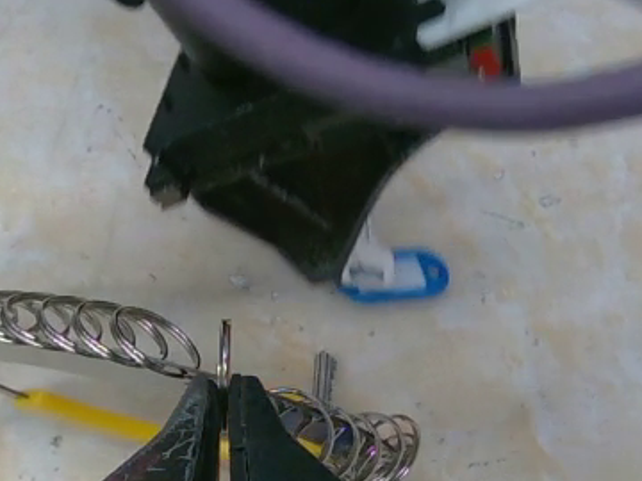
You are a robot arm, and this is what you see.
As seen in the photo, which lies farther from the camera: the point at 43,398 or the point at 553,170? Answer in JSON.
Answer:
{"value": "point at 553,170"}
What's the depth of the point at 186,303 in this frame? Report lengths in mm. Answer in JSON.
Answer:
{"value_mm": 261}
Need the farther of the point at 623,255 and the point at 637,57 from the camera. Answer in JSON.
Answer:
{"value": "point at 637,57"}
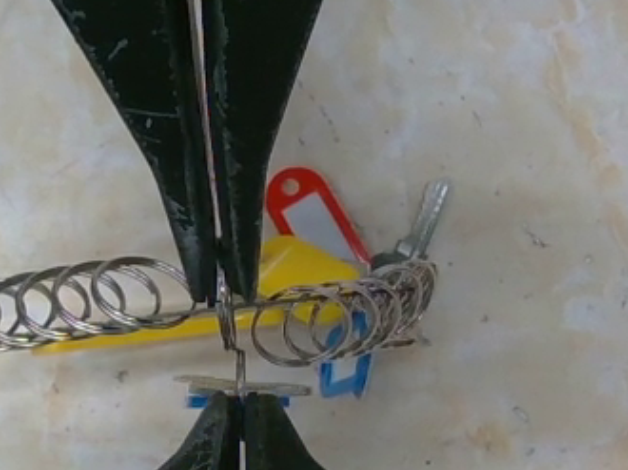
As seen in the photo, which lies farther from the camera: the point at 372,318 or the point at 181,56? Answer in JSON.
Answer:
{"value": "point at 372,318"}
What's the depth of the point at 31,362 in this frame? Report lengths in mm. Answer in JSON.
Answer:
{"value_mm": 233}
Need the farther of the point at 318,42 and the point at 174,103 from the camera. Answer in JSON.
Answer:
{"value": "point at 318,42"}
